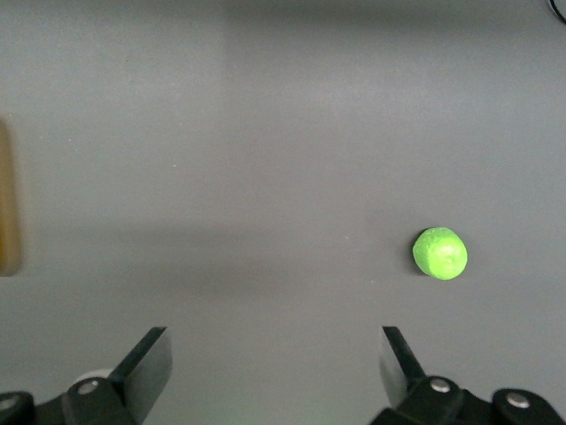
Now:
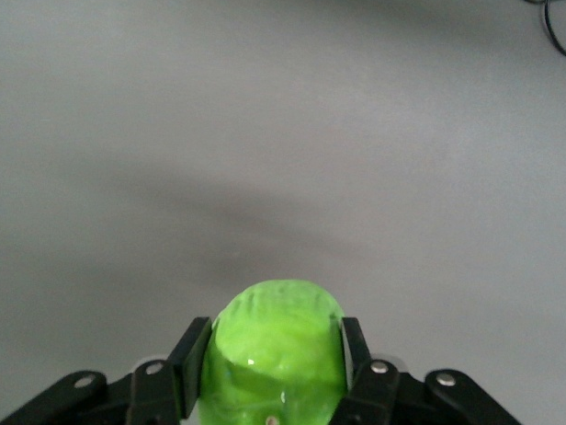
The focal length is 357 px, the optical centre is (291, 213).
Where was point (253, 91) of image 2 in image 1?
[339, 105]
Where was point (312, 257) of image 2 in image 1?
[408, 224]
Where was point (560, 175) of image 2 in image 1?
out of view
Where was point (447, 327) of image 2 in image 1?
[524, 256]
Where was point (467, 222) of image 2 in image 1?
[522, 168]
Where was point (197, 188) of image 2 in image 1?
[306, 190]
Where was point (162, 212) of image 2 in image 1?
[280, 217]
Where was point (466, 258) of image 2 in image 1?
[527, 197]
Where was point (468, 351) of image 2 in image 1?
[544, 272]
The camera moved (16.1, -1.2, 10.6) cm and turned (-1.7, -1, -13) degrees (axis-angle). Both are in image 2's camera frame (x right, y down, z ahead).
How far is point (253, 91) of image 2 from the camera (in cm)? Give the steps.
Match in image 1: (339, 105)
Lens distortion: small
With the camera's turn undone = (339, 105) rotated by (1.7, 1, 13) degrees = (370, 108)
Disparity in x = 370 − 253 = 117 px
Pixels from centre = 370 − 291 = 79 px
Depth = (focal length × move right − pixels from centre × move ahead) ÷ disparity = (357 × 16.1 − 79 × 10.6) ÷ 117 = (5747.7 − 837.4) ÷ 117 = 4910.3 ÷ 117 = 42.0 cm
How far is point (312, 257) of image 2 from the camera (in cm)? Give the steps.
Match in image 1: (408, 224)
Lens distortion: small
With the camera's turn undone = (408, 224) rotated by (1.7, 1, 13) degrees = (410, 240)
Disparity in x = 410 − 312 = 98 px
Pixels from centre = 410 − 291 = 119 px
Depth = (focal length × move right − pixels from centre × move ahead) ÷ disparity = (357 × 16.1 − 119 × 10.6) ÷ 98 = (5747.7 − 1261.4) ÷ 98 = 4486.3 ÷ 98 = 45.8 cm
